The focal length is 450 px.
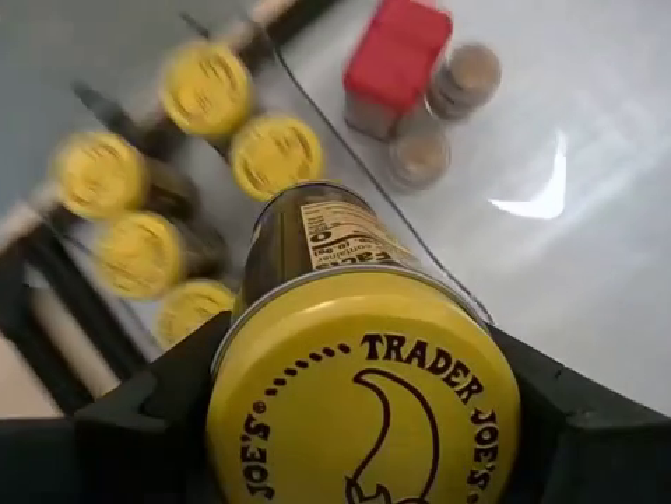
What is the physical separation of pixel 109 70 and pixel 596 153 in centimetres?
38.8

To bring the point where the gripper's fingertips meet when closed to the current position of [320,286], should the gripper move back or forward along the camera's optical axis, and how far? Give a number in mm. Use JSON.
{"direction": "back", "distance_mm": 41}

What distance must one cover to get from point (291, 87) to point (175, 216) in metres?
0.136

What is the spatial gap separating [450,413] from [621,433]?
2.1 cm

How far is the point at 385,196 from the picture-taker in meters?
0.350

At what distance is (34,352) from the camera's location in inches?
13.36

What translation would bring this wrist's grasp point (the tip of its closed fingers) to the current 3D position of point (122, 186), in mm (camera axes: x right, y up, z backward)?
(-119, 56, -130)

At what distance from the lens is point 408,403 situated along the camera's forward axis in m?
0.067

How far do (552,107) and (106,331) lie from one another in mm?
380

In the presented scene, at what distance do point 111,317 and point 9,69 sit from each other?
236mm

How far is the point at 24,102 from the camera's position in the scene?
0.368 metres

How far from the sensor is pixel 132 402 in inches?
2.38

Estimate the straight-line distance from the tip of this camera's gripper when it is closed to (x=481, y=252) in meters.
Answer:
0.262

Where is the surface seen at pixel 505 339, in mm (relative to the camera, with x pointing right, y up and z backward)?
(33, -17, -90)

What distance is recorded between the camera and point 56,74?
1.206 ft

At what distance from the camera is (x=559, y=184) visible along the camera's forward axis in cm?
34.7

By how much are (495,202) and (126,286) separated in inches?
10.37

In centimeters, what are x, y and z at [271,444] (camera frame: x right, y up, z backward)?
(-0.9, -2.8, -6.6)

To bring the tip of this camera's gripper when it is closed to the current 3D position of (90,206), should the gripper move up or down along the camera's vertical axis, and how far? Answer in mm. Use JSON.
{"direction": "up", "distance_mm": 45}

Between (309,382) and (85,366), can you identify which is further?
(85,366)

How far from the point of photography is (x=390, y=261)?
0.078 metres

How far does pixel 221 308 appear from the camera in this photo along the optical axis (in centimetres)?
24.0

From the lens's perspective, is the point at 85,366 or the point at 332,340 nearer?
the point at 332,340

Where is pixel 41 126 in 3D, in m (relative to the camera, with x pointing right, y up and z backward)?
(-0.252, 0.107, -0.367)
